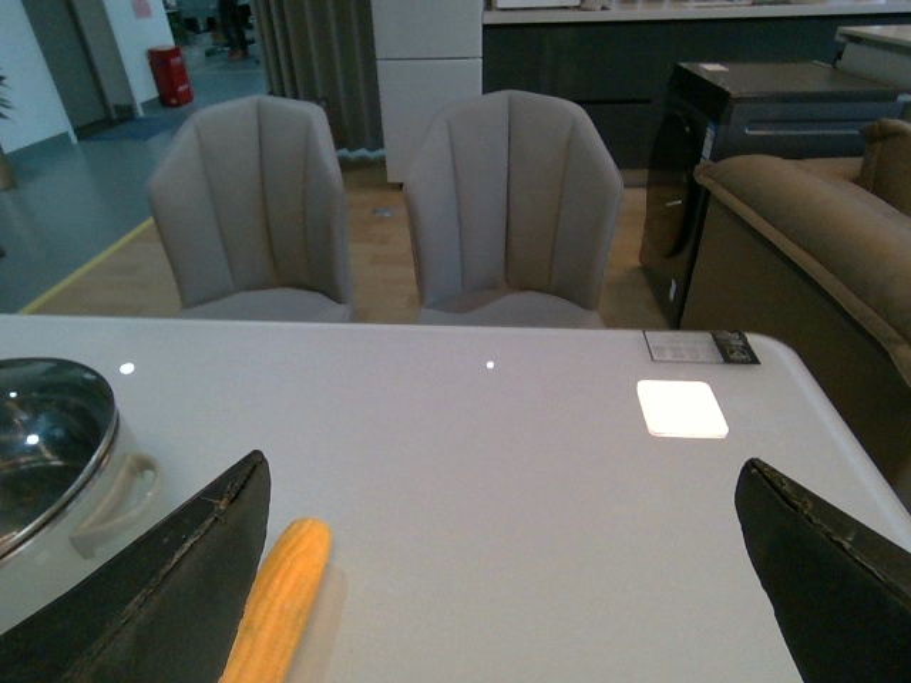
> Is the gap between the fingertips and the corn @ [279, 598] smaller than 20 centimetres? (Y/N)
N
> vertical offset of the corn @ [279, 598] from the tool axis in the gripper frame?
down by 28.1 centimetres
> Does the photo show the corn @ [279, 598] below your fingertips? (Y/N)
Y
